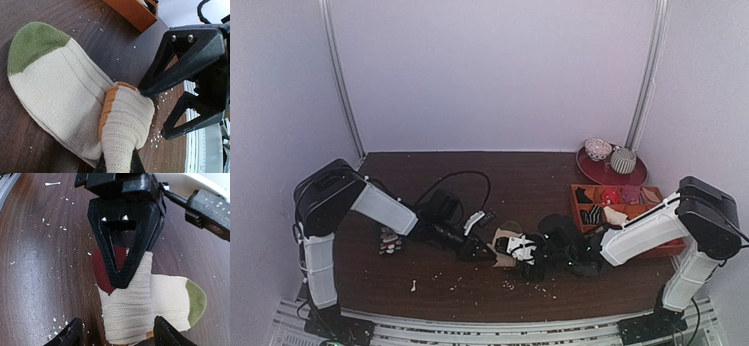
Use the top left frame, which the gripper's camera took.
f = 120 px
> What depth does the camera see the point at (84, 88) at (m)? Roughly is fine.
0.10 m
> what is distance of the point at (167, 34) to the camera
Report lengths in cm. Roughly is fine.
11 cm
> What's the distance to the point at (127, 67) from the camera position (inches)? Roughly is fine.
7 in
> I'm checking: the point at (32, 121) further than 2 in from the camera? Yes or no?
Yes
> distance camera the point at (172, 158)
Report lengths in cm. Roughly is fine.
16 cm
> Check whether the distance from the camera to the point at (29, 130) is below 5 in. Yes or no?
Yes
